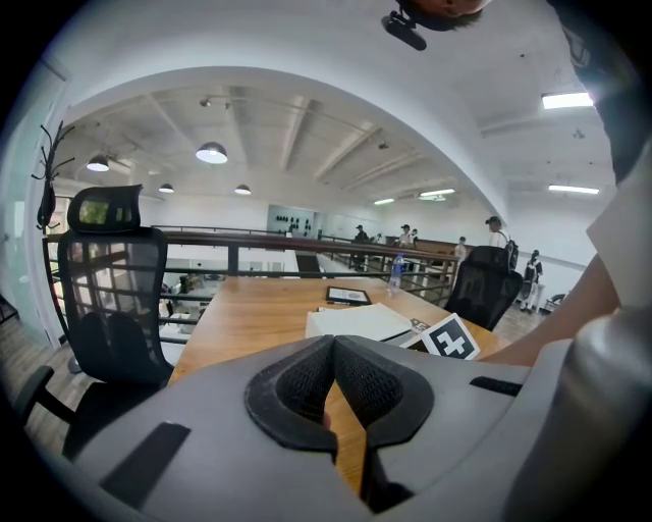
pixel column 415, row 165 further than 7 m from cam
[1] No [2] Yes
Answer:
[1] No
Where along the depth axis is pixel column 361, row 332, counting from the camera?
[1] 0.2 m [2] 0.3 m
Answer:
[2] 0.3 m
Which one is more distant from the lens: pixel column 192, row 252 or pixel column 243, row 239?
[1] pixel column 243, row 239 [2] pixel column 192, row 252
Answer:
[2] pixel column 192, row 252
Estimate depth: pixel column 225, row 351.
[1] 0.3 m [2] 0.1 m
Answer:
[1] 0.3 m
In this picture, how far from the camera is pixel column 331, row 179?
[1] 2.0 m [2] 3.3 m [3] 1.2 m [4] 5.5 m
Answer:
[4] 5.5 m
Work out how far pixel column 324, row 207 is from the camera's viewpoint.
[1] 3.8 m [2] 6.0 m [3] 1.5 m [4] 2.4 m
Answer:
[2] 6.0 m
